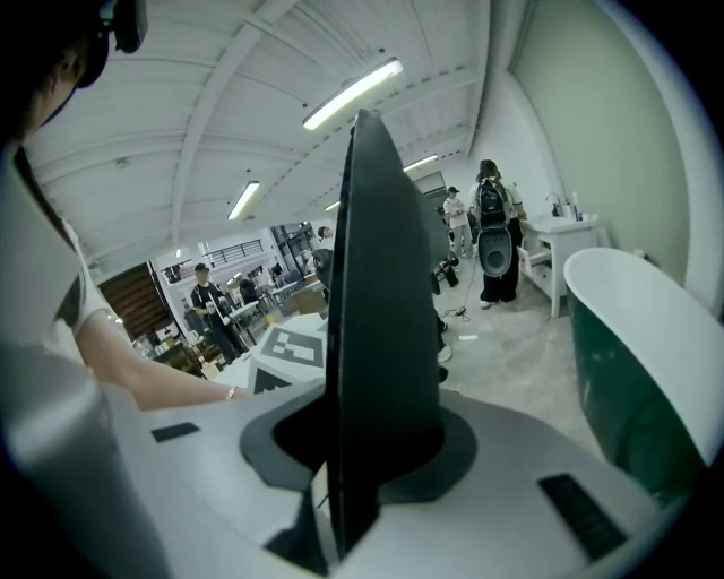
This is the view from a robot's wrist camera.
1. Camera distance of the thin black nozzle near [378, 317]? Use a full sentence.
The depth at the thin black nozzle near [378, 317] is 0.06 metres.
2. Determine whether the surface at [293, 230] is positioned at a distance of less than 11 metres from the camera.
Yes.
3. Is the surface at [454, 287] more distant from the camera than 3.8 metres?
No.
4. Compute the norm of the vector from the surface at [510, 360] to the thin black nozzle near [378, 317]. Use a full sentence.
The straight-line distance between the surface at [510, 360] and the thin black nozzle near [378, 317] is 1.44 metres.
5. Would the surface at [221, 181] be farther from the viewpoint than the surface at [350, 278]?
Yes.
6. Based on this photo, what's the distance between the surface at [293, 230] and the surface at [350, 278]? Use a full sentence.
The segment joining the surface at [293, 230] and the surface at [350, 278] has a length of 5.54 metres.
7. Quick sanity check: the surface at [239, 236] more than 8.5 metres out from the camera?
No.
